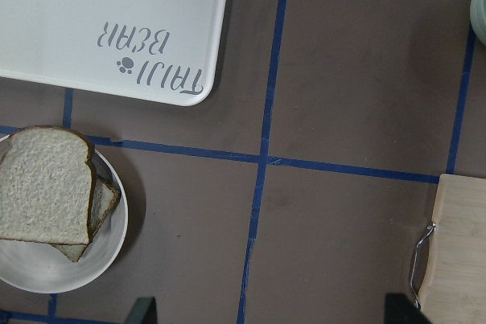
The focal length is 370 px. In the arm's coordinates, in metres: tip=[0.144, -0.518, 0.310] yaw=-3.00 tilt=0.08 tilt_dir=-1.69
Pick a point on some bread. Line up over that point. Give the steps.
Bread: pixel (47, 173)
Spot straight below the gripper: (246, 205)
Offset right in the image: about -0.228 m
Offset up in the image: about 0.048 m
Image right, in the arm's axes = (cos(yaw), sin(yaw)) = (cos(-3.00), sin(-3.00)) = (-0.990, -0.141)
Image up, in the arm's axes = (-sin(yaw), cos(yaw)) = (0.141, -0.990)
Move = offset right * image right + offset up * image up = -0.228 * (-0.990, -0.141) + 0.048 * (0.141, -0.990) = (0.232, -0.015) m
Target = tip + move = (0.144, -0.518) + (0.232, -0.015) = (0.376, -0.533) m
Length of the move = sqrt(0.232^2 + (-0.015)^2) = 0.232 m
Lined up to begin with (within 0.02 m)? 0.232 >= 0.02, so no
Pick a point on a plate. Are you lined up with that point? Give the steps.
Plate: pixel (32, 267)
Spot straight below the gripper: (246, 205)
Offset right in the image: about -0.271 m
Offset up in the image: about -0.072 m
Image right, in the arm's axes = (cos(yaw), sin(yaw)) = (cos(-3.00), sin(-3.00)) = (-0.990, -0.141)
Image up, in the arm's axes = (-sin(yaw), cos(yaw)) = (0.141, -0.990)
Move = offset right * image right + offset up * image up = -0.271 * (-0.990, -0.141) + (-0.072) * (0.141, -0.990) = (0.258, 0.109) m
Target = tip + move = (0.144, -0.518) + (0.258, 0.109) = (0.402, -0.409) m
Length of the move = sqrt(0.258^2 + 0.109^2) = 0.280 m
Lined up (within 0.02 m)? 0.280 >= 0.02, so no
